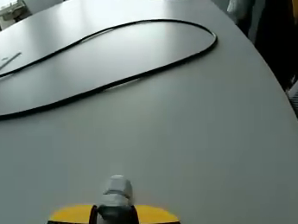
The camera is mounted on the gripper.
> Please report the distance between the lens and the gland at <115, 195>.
About 0.109 meters from the camera.
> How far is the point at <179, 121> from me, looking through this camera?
Approximately 0.188 meters.
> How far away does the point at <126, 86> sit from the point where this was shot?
Its depth is about 0.233 meters.
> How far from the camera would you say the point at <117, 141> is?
That's 0.168 meters.
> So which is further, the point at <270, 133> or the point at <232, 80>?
The point at <232, 80> is more distant.
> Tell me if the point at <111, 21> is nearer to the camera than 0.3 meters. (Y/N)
N
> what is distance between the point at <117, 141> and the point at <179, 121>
Just about 0.066 meters.
